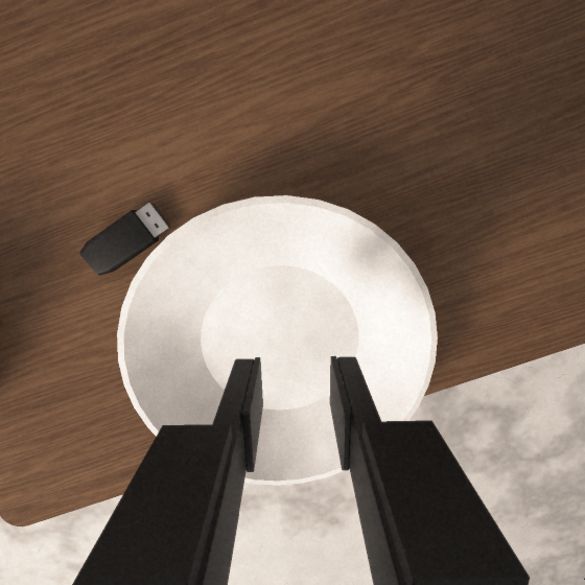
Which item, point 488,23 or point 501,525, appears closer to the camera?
point 488,23

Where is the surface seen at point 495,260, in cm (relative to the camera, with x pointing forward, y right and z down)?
(17.0, 11.1, -1.7)

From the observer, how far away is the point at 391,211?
0.159m

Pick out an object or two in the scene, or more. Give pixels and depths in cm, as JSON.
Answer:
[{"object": "plug", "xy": [124, 239], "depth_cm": 14.9}, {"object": "plate", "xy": [279, 312], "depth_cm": 16.8}]

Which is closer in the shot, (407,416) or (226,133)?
(226,133)

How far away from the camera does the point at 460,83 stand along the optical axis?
144 mm

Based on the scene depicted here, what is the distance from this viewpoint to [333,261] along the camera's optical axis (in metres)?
0.156

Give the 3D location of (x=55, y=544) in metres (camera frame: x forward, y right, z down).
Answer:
(0.212, -0.161, 0.172)

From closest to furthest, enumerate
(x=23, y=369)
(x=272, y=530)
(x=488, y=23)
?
(x=488, y=23)
(x=23, y=369)
(x=272, y=530)

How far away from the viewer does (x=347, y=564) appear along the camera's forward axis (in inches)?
9.15

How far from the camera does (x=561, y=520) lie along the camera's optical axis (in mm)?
231

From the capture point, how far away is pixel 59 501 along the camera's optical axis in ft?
0.660

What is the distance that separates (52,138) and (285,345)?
148 mm

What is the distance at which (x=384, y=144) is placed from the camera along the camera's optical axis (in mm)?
150

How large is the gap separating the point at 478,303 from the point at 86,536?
0.967 feet

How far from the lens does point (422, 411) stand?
0.644 ft
